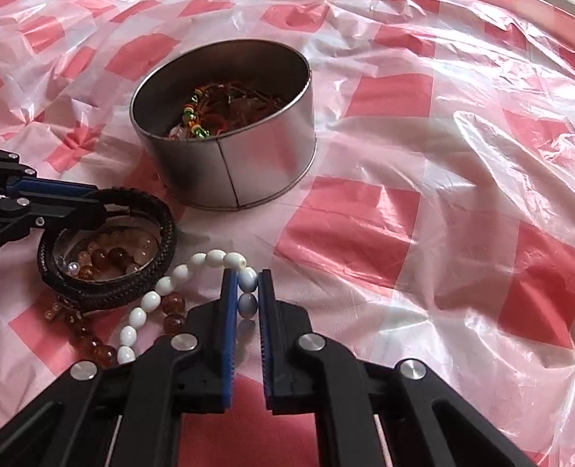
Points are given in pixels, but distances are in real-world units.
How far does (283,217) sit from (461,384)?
0.112 meters

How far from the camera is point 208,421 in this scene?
0.107m

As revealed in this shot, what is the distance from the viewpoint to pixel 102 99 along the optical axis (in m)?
0.234

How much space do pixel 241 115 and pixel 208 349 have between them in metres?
0.144

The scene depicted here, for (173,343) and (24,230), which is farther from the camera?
(24,230)

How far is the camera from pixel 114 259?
0.156 meters

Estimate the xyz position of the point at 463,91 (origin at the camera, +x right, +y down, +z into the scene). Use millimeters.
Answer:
(129, -95, 189)

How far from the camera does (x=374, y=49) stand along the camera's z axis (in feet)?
0.777

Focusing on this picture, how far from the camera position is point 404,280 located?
0.137 meters

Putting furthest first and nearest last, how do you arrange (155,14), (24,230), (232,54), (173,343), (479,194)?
(155,14)
(232,54)
(479,194)
(24,230)
(173,343)

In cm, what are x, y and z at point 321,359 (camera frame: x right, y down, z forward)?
(0.9, 3.1, 7.6)

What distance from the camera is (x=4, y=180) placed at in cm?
13.1

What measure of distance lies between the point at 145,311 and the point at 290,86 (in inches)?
5.65

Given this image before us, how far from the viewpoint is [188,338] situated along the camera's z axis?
0.081m

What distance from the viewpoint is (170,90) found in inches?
6.94

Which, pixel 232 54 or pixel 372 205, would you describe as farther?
pixel 232 54

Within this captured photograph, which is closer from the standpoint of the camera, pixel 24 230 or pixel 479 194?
pixel 24 230

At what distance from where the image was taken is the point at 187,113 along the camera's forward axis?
0.581 feet

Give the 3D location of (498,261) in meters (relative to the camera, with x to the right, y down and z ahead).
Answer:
(0.098, 0.015, 0.127)

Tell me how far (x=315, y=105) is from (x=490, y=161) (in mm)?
119

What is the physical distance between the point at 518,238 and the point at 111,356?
194 mm

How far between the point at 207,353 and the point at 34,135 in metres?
0.271

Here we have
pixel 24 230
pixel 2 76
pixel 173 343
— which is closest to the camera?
pixel 173 343
